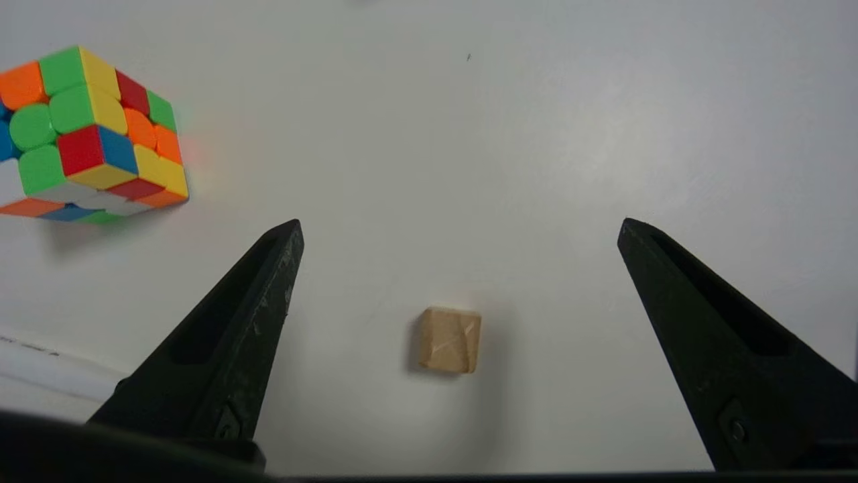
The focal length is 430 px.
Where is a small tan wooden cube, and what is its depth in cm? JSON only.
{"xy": [451, 340], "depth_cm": 19.8}
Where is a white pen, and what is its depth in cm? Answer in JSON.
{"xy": [40, 375], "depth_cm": 23.9}
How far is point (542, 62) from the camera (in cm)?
22.5
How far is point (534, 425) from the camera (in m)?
0.21
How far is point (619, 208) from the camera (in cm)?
21.5
